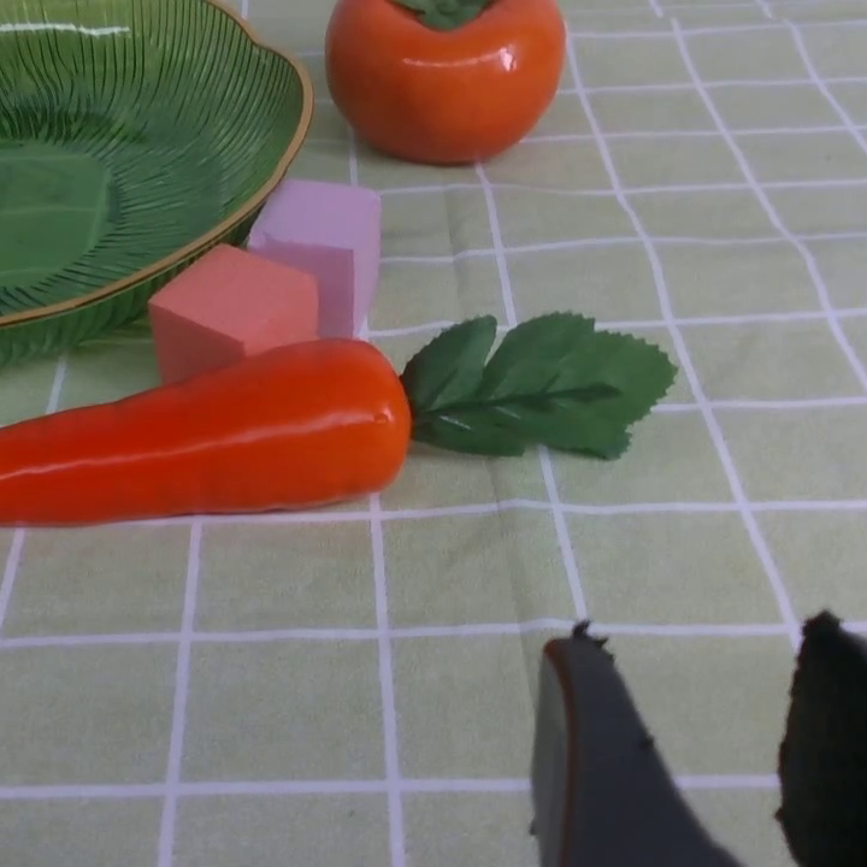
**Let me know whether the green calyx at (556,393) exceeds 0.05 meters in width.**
no

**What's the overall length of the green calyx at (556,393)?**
around 0.066 meters

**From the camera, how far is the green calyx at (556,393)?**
around 0.267 meters

